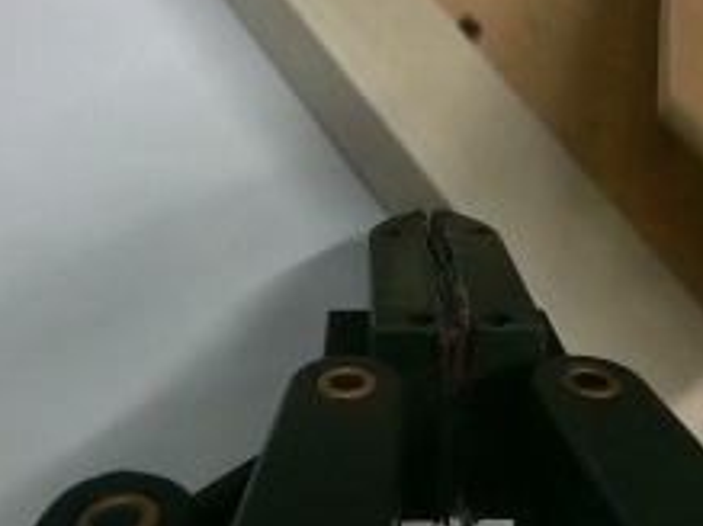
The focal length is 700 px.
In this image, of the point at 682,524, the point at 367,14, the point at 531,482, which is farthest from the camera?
the point at 367,14

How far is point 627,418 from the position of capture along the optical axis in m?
0.065

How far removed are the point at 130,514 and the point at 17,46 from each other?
0.388 feet

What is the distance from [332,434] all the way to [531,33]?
0.141m

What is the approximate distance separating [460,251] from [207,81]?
8.3cm

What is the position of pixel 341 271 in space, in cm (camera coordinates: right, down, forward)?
(-0.2, 0.2, 14.2)

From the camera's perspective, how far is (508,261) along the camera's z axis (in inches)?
3.57

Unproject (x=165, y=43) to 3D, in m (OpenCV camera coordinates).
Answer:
(-0.041, -0.048, 0.152)

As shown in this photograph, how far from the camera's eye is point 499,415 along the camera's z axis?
78 mm

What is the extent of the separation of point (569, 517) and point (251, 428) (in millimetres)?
72

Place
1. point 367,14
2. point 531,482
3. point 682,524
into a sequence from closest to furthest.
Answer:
1. point 682,524
2. point 531,482
3. point 367,14

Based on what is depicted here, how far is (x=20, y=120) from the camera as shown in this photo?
13.8cm

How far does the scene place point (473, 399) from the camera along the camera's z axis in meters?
0.078

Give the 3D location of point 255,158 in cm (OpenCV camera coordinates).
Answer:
(-2.0, -2.2, 14.6)

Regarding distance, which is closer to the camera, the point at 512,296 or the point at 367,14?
the point at 512,296

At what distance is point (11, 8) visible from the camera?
0.481 ft

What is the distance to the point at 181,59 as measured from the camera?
0.151m

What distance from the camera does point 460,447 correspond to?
0.079m

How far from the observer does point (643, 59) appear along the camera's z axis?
0.180m

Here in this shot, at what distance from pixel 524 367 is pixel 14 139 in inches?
4.32
